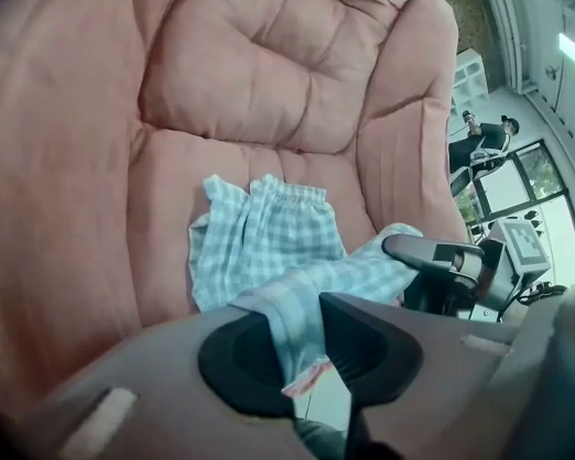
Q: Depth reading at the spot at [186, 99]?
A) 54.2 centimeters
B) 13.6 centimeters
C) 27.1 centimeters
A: B
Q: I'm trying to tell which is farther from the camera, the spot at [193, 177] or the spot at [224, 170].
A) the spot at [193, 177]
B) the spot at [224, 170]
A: B
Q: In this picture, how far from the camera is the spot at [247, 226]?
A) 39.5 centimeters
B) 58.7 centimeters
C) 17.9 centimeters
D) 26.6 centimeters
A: C
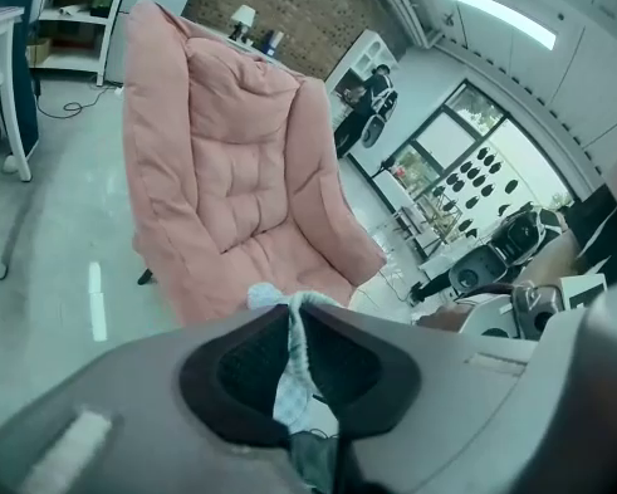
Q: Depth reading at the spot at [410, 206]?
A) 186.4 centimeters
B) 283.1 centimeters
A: B
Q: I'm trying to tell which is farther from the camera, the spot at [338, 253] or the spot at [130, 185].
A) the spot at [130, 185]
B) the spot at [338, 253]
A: B
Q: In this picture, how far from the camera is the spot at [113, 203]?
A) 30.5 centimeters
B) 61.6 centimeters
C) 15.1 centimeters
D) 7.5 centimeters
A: B
